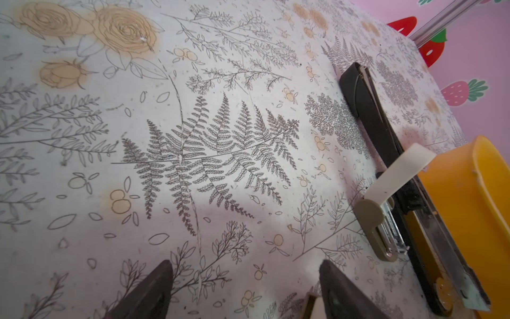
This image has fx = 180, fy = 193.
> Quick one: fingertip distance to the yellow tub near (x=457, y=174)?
Distance is 0.268 m.
